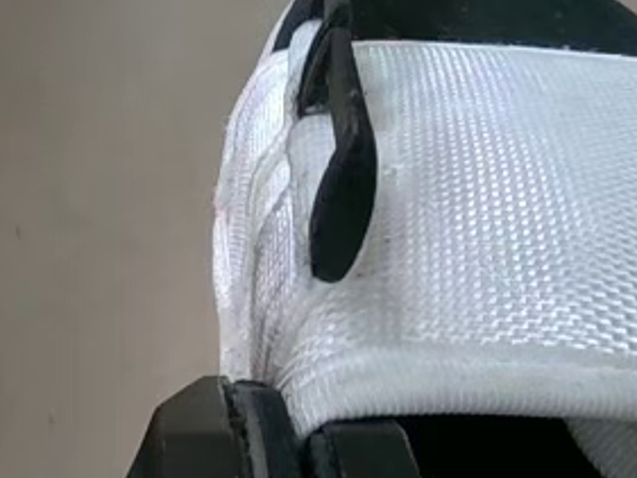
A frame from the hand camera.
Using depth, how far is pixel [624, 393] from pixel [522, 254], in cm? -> 1.7 cm.
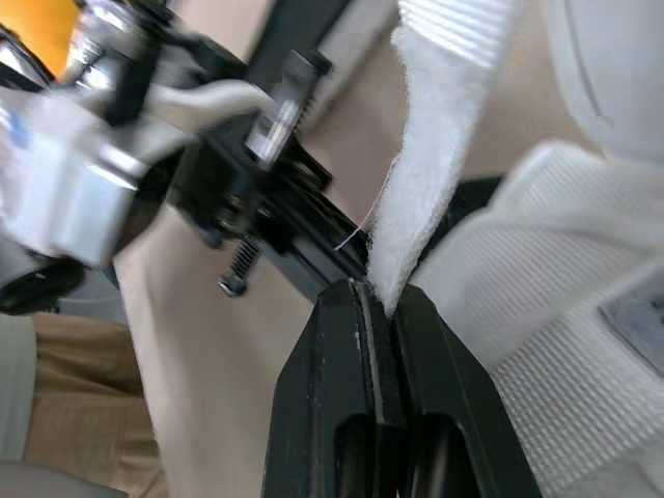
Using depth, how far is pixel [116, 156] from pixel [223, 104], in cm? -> 5.8 cm.
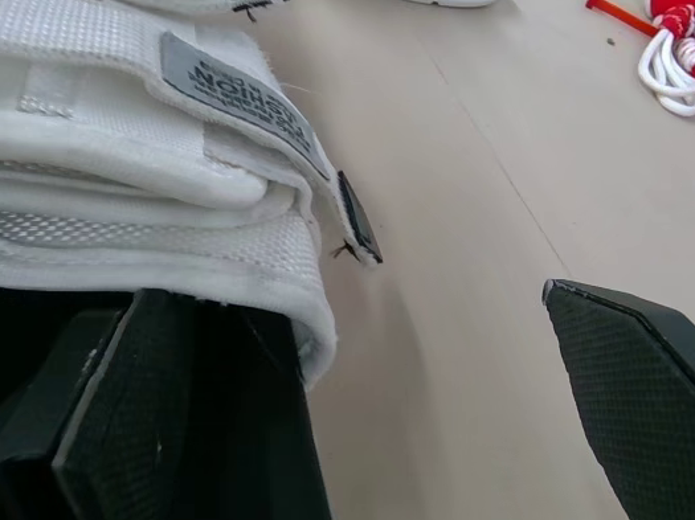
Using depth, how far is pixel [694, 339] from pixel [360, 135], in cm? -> 15.1 cm.
